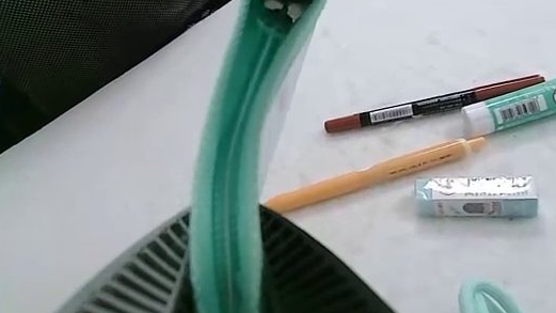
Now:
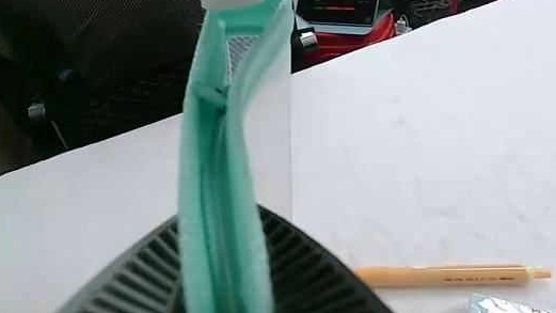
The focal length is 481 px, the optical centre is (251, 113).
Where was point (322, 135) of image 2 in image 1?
hidden
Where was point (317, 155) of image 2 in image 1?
hidden
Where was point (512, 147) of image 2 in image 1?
[435, 31]
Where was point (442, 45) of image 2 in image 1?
out of view
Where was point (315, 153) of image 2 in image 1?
hidden
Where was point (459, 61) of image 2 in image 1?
out of view
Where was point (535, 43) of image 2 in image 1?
out of view
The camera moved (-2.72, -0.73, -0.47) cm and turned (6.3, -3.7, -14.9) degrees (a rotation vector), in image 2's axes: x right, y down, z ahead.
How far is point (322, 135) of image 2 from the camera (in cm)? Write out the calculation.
In image 1: hidden, so can't triangulate
Estimated depth ≈ 41.8 cm
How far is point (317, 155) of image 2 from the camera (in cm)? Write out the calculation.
In image 1: hidden, so can't triangulate
Estimated depth ≈ 39.5 cm
